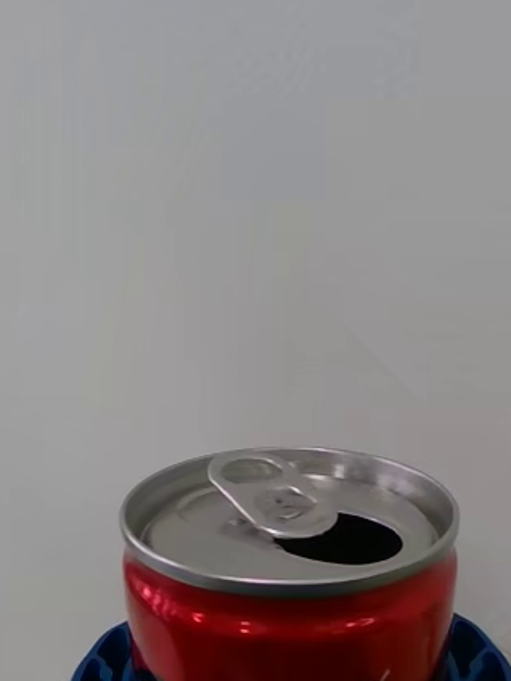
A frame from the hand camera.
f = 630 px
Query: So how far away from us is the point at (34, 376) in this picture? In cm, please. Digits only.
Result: 30.6
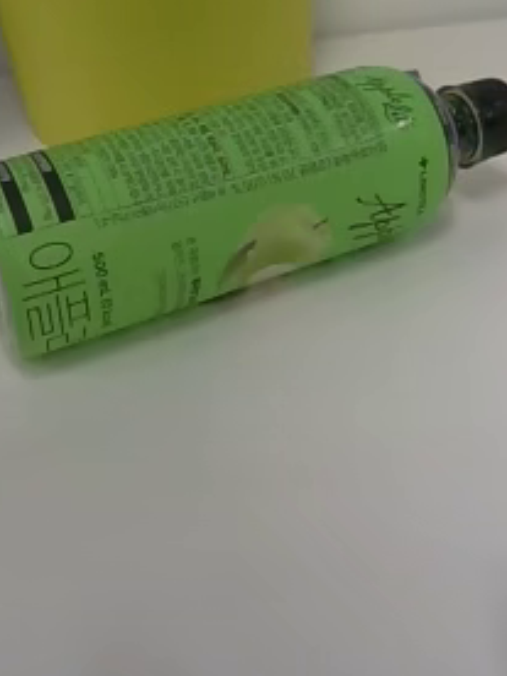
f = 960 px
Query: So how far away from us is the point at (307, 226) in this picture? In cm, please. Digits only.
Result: 31.7
